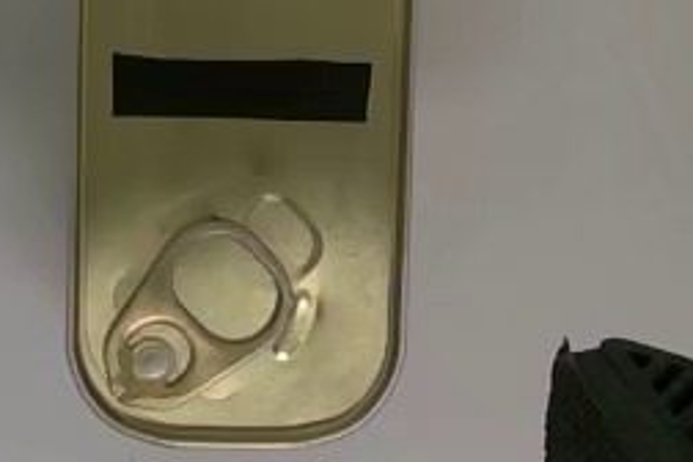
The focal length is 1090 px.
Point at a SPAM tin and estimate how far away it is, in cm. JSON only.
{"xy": [243, 171], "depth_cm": 18.0}
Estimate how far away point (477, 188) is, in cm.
23.2
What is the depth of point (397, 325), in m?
0.18
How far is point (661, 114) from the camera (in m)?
0.24
